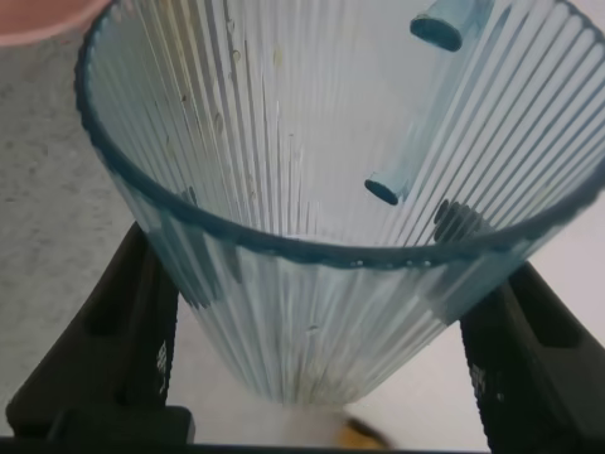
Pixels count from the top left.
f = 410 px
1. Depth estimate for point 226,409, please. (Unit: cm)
about 51.1 centimetres
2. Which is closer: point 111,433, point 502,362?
point 111,433
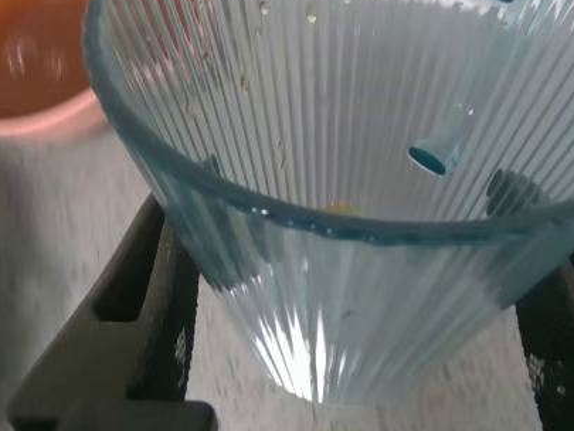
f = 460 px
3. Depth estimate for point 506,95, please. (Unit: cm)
about 11.2 centimetres
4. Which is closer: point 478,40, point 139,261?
point 139,261
